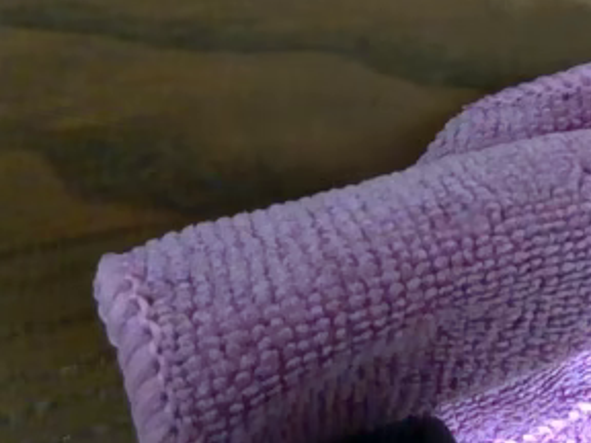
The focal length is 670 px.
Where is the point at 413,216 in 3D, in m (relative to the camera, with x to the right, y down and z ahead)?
(0.014, -0.001, 0.075)

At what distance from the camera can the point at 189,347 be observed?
68mm

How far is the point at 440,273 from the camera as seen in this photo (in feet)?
0.23

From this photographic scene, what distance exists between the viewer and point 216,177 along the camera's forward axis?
94 millimetres

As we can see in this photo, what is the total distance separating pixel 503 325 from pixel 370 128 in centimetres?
3.8

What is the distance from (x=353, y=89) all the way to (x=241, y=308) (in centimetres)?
4.2

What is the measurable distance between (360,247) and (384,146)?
1.24 inches

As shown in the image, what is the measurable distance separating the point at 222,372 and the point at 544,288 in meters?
0.04

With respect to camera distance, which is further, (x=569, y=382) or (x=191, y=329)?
(x=569, y=382)

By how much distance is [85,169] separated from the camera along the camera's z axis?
0.09 m

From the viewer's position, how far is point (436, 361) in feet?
0.24

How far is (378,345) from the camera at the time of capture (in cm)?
7.1

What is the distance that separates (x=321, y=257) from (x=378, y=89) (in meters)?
0.04

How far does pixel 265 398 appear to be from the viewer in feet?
0.23

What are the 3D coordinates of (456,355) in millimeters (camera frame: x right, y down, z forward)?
(18, 15, 74)

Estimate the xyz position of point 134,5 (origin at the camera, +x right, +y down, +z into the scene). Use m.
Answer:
(-0.020, -0.028, 0.088)

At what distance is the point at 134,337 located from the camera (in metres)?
0.07

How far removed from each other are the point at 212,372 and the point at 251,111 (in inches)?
1.57

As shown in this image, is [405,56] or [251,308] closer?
[251,308]

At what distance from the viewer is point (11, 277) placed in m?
0.09

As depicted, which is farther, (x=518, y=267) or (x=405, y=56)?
(x=405, y=56)
